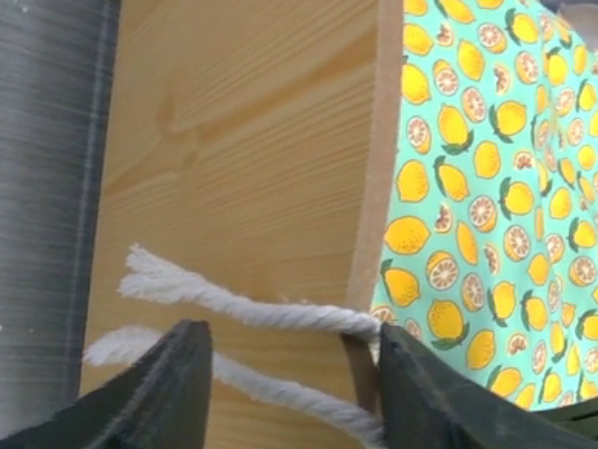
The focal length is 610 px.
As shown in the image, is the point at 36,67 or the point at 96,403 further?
the point at 36,67

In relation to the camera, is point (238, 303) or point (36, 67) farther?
point (36, 67)

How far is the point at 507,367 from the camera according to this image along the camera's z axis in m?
0.333

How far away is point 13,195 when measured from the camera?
344 millimetres

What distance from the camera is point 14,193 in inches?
13.56

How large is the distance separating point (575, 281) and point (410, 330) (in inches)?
7.01

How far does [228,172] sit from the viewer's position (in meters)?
0.213

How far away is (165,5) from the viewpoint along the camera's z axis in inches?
11.63

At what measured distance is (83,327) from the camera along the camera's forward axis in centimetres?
35.5

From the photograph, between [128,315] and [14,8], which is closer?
[128,315]

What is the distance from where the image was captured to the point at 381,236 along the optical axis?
156mm

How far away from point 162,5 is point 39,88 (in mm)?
111

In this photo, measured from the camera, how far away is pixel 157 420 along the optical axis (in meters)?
0.084

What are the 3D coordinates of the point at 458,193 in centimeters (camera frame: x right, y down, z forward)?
(8.6, -1.6, 32.9)

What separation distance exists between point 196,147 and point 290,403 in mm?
123

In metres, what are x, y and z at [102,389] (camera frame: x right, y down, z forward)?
(-0.032, 0.027, 0.097)

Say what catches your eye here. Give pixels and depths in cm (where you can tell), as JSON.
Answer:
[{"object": "white ties", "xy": [227, 306]}, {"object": "curved headboard", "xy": [258, 118], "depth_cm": 20.5}]

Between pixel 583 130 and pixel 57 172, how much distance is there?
365 millimetres
